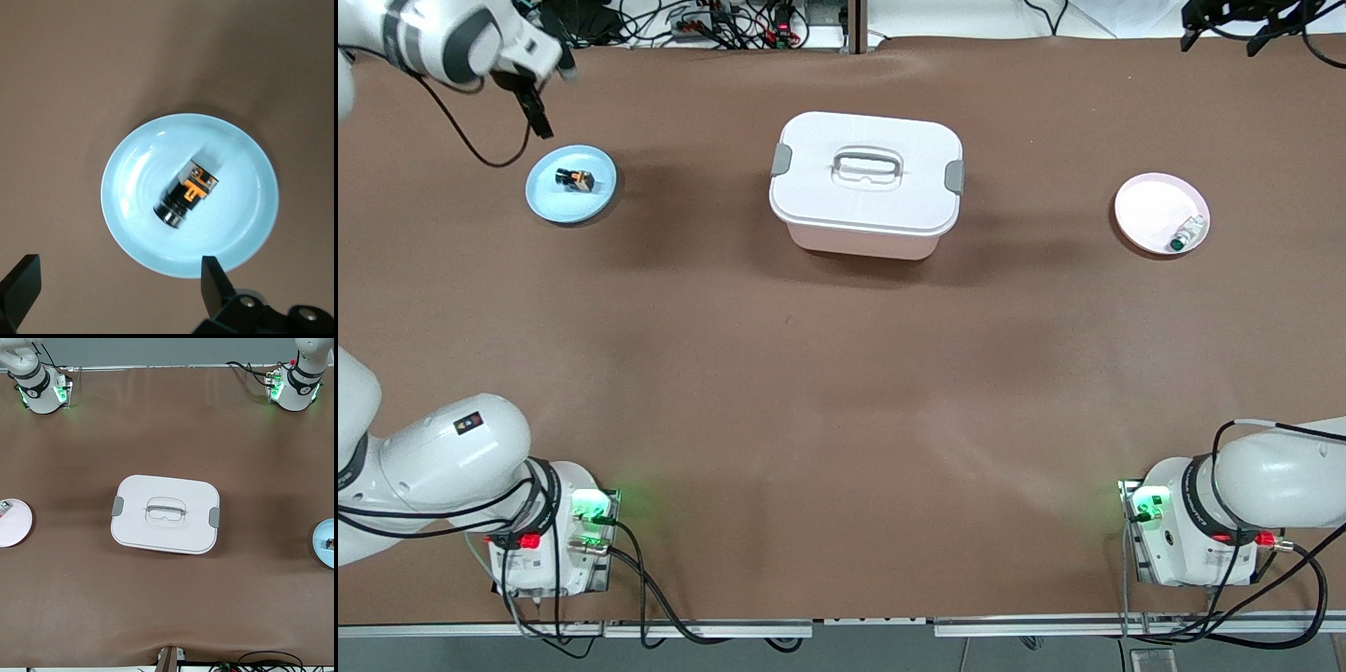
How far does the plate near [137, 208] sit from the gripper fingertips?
0.148 metres
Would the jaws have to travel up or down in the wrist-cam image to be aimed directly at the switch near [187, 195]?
up
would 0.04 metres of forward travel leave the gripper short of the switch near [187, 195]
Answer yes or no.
yes
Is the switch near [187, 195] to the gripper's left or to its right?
right
